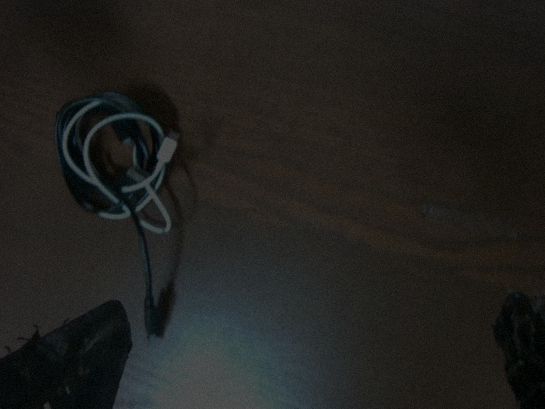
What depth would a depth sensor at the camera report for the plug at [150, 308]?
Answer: 324 mm
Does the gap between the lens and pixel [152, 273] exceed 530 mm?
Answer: no
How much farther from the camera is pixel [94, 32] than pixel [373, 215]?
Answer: 61 mm
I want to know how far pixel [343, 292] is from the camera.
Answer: 311 mm
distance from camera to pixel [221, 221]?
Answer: 334 mm
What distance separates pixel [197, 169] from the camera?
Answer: 342 mm
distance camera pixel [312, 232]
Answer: 320 mm
